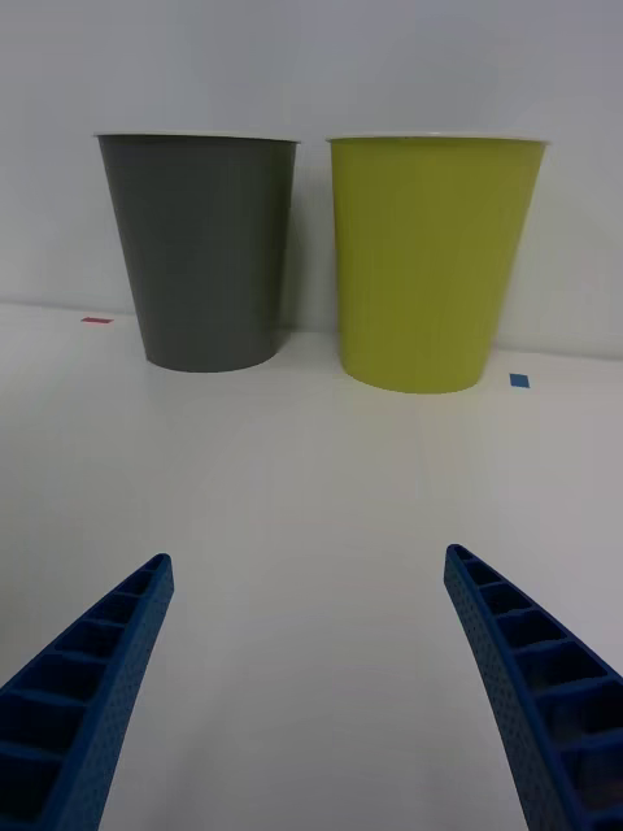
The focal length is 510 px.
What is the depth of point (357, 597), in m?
0.275
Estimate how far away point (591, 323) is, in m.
0.617
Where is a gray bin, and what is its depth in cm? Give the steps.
Location: (203, 252)
Edges: (191, 372), (197, 137)
Size in the image = sqrt((197 - 191)^2 + (372 - 137)^2) = 235 px
True size ≈ 22.9 cm
Distance from the camera = focal length * true size / size in the image = 510 * 22.9 / 235 = 49.7 cm
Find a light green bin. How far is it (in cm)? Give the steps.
Location: (430, 261)
Edges: (438, 138), (438, 392)
Size in the image = 392 - 138 = 254 px
True size ≈ 23.0 cm
Distance from the camera = focal length * true size / size in the image = 510 * 23.0 / 254 = 46.2 cm
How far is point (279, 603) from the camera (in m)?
0.270
